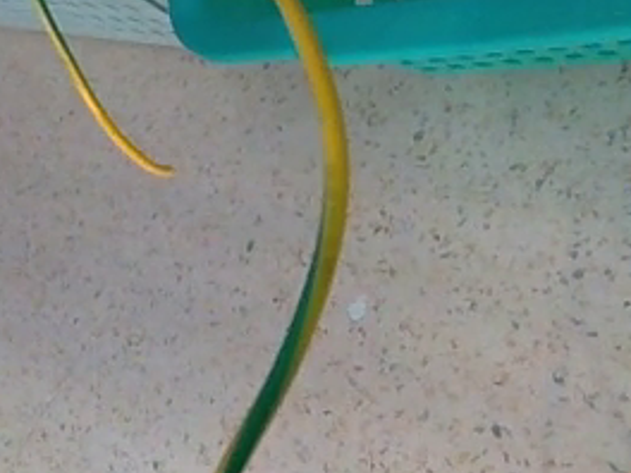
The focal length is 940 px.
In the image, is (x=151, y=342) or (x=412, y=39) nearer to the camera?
(x=412, y=39)

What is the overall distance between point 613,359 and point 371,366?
0.09 meters

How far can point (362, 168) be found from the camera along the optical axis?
15.22 inches

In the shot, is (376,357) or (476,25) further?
(376,357)

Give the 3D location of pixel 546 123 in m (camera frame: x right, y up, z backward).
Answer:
(0.078, 0.039, -0.348)

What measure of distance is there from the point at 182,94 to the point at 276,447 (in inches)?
7.23

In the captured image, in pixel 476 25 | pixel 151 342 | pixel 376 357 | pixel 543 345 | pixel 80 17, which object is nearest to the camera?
pixel 476 25

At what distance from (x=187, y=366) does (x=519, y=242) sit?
153mm

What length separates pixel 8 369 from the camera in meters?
0.48

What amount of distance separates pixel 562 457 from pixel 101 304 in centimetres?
23.3

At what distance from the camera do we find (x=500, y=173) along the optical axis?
35.1 cm

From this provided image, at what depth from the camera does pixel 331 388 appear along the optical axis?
364 mm

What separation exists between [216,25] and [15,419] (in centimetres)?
26.0

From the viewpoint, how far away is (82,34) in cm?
51.3

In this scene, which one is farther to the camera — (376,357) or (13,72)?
(13,72)

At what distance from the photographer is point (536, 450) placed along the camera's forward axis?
315 mm

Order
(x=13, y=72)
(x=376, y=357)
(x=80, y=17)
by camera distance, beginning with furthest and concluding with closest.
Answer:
(x=13, y=72)
(x=80, y=17)
(x=376, y=357)

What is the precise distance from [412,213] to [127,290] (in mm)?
150

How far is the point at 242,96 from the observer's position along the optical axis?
1.429 feet

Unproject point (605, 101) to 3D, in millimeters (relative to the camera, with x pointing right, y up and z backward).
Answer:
(95, 44, -338)

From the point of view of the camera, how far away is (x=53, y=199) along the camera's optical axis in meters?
0.49

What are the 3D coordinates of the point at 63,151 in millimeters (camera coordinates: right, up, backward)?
(-137, 47, -501)

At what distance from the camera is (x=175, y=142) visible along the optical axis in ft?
1.48
